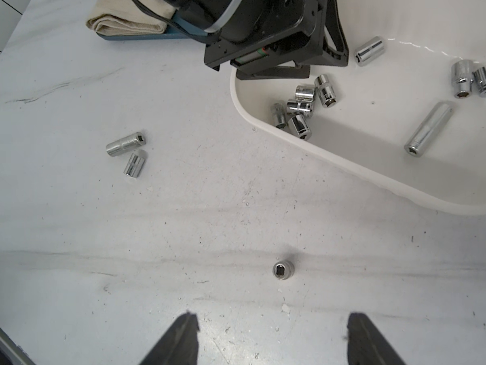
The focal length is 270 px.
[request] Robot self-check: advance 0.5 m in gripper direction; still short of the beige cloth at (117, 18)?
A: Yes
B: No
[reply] B: No
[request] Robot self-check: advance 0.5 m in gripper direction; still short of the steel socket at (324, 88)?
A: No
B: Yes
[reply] A: No
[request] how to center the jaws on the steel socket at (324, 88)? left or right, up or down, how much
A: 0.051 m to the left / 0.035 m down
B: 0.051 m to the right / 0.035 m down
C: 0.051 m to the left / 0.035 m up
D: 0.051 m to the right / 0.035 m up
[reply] D: 0.051 m to the right / 0.035 m up
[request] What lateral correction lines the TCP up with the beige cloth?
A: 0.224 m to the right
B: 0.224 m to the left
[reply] B: 0.224 m to the left
